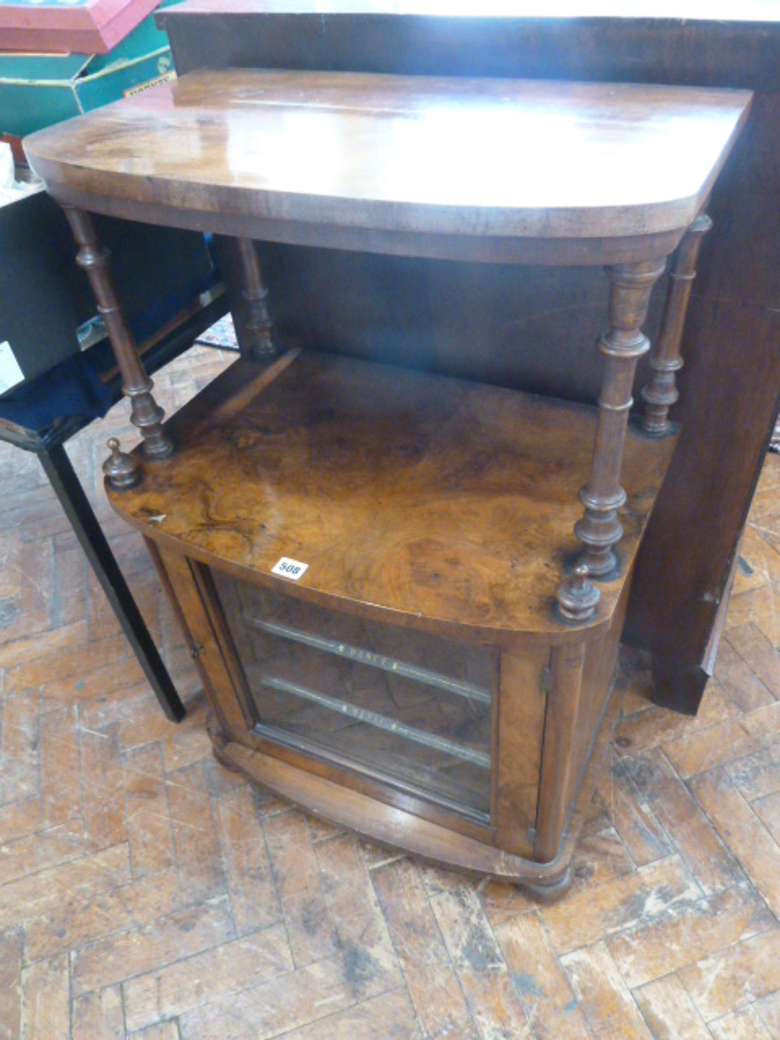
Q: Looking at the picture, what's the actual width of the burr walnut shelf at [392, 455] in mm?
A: 582
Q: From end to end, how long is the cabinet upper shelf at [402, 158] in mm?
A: 617
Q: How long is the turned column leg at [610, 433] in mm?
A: 320
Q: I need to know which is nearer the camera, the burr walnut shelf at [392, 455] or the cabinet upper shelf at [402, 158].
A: cabinet upper shelf
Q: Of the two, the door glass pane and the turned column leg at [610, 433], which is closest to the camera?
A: turned column leg
